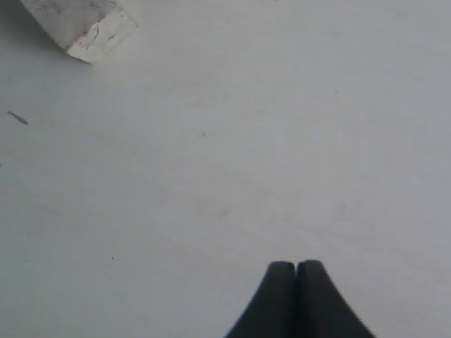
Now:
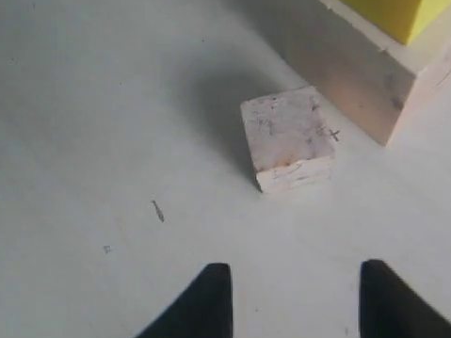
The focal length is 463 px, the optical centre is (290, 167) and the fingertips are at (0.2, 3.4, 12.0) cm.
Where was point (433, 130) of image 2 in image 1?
out of view
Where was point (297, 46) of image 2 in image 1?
out of view
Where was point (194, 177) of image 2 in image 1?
[29, 77]
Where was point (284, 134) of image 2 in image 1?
[69, 8]
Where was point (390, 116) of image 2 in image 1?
out of view
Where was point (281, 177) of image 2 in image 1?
[92, 45]
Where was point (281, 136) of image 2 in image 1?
[68, 11]
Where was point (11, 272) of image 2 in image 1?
out of view
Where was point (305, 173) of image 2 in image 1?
[111, 32]
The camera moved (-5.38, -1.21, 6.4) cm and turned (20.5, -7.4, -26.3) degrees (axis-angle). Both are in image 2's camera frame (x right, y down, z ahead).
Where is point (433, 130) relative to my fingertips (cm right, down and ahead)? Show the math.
In image 1: out of view, so can't triangulate
Depth ≈ 26.4 cm
Right of the camera = (x - centre x) · depth / focal length = (433 - 290) · 26.4 / 463 = 8.2 cm
Down from the camera = (y - centre y) · depth / focal length = (130 - 167) · 26.4 / 463 = -2.1 cm
From the fingertips = (right, down, depth) - fingertips = (8.2, -2.1, 26.4) - (0.2, 3.4, 12.0) = (8.0, -5.5, 14.4) cm
Between the fingers? no
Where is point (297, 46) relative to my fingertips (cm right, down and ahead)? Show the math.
In image 1: out of view, so can't triangulate
Depth ≈ 25.2 cm
Right of the camera = (x - centre x) · depth / focal length = (297 - 290) · 25.2 / 463 = 0.4 cm
Down from the camera = (y - centre y) · depth / focal length = (46 - 167) · 25.2 / 463 = -6.6 cm
From the fingertips = (right, down, depth) - fingertips = (0.4, -6.6, 25.2) - (0.2, 3.4, 12.0) = (0.2, -10.0, 13.2) cm
Between the fingers? no
